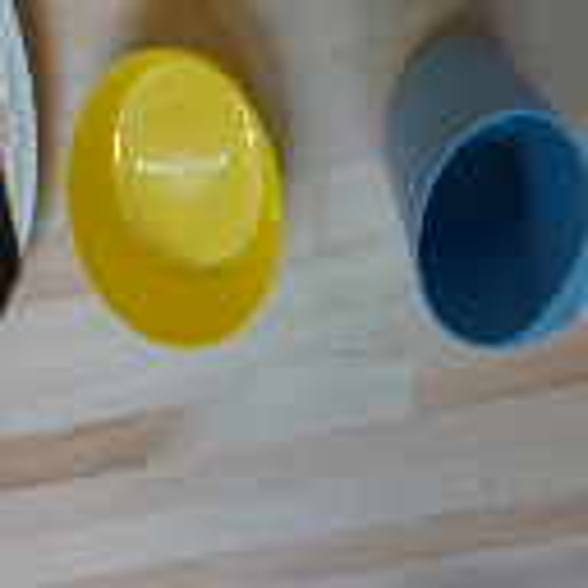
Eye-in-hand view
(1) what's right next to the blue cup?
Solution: A yellow bowl-like or cup-like item is to the left of the blue cup.
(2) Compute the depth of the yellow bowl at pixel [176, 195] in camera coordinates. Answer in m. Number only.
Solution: 0.353
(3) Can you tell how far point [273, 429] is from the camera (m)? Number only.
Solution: 0.414
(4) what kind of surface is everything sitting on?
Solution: It's a light wooden surface with a plank pattern.
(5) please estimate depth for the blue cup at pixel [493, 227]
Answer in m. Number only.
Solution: 0.326
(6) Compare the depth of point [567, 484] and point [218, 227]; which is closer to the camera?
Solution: point [218, 227]
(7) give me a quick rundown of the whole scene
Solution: A yellow, shiny bowl or cup and a blue cup sit side by side on a light wood surface. At the left edge there's part of a pale patterned item with a curved rim, along with something black. The lower part of the view is mostly bare wood.
